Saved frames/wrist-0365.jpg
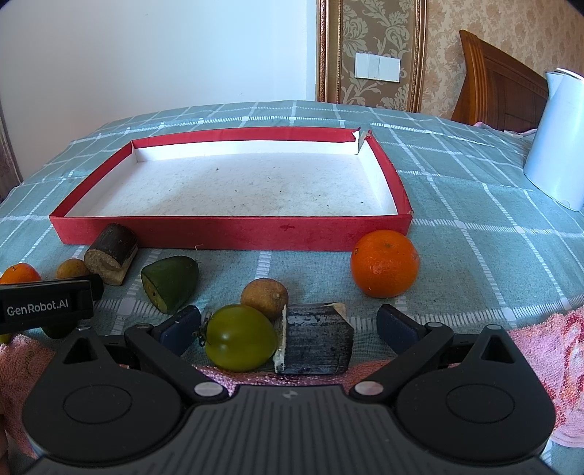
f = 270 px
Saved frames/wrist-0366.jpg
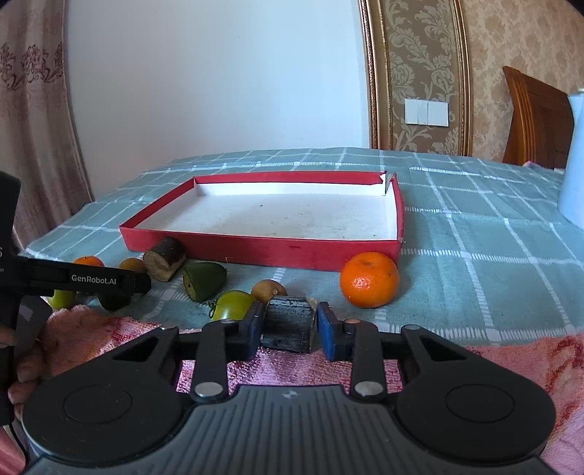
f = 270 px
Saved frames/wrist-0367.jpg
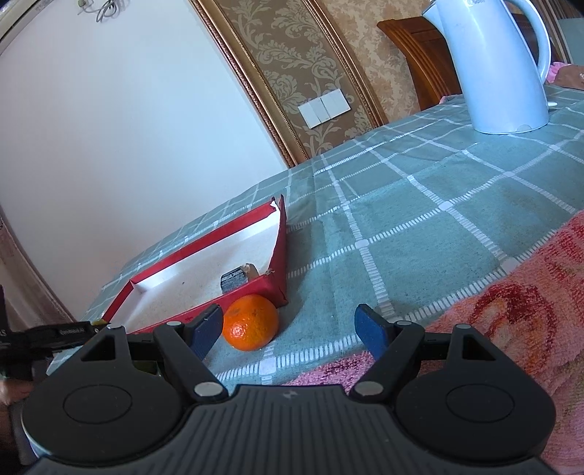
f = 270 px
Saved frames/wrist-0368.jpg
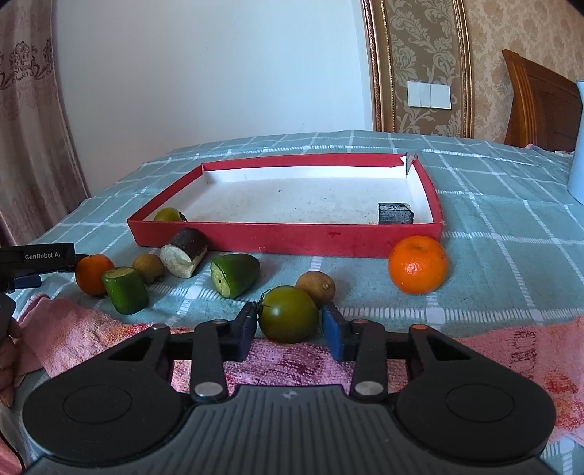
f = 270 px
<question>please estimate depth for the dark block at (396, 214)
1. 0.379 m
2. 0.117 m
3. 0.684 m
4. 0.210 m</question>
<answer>4. 0.210 m</answer>
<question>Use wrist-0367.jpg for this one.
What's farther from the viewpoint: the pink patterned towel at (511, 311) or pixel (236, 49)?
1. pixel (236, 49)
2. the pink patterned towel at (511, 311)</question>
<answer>1. pixel (236, 49)</answer>
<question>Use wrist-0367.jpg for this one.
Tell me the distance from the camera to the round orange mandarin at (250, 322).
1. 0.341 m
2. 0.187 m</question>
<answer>2. 0.187 m</answer>
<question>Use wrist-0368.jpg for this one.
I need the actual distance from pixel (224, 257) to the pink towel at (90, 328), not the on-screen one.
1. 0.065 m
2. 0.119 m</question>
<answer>2. 0.119 m</answer>
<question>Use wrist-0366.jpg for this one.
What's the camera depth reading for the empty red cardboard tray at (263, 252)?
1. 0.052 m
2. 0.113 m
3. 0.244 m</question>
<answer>3. 0.244 m</answer>
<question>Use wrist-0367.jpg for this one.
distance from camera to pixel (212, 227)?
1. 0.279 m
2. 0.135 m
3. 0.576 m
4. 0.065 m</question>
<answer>3. 0.576 m</answer>
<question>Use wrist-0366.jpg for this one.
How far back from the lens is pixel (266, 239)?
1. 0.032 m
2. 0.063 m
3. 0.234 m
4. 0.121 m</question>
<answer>3. 0.234 m</answer>
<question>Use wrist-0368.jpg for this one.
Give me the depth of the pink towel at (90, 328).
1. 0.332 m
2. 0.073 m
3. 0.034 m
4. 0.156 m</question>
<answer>4. 0.156 m</answer>
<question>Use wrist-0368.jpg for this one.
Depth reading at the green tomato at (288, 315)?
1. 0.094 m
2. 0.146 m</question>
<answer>2. 0.146 m</answer>
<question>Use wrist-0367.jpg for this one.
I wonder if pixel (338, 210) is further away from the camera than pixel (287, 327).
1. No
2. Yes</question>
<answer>2. Yes</answer>
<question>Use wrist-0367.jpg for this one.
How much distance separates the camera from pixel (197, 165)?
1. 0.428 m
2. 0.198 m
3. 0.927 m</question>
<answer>3. 0.927 m</answer>
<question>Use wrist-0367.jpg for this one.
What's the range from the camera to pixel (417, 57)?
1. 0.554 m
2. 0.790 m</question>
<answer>2. 0.790 m</answer>
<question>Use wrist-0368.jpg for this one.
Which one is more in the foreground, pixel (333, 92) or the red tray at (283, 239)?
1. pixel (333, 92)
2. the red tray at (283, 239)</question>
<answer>2. the red tray at (283, 239)</answer>
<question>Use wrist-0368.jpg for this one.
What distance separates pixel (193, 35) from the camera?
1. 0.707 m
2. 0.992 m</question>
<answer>1. 0.707 m</answer>
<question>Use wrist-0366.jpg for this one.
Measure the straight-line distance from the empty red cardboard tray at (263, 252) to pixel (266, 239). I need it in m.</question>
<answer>0.016 m</answer>
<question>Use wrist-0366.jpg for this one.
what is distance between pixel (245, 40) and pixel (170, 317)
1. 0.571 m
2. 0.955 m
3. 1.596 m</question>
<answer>2. 0.955 m</answer>
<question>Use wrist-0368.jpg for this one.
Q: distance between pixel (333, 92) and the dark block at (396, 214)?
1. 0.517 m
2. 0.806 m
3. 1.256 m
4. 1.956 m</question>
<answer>2. 0.806 m</answer>
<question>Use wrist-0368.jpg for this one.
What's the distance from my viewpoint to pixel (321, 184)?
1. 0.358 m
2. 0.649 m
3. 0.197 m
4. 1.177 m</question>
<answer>1. 0.358 m</answer>
